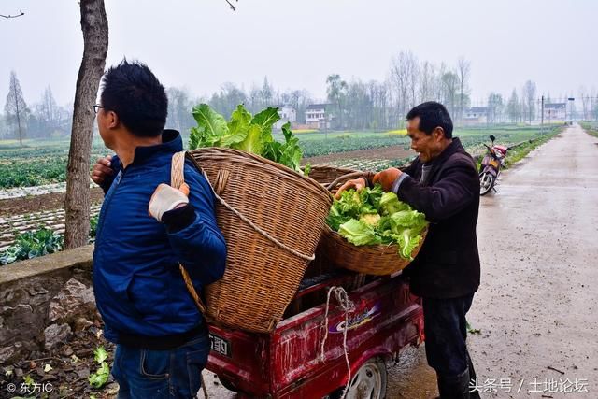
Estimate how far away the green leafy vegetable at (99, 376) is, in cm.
368.2
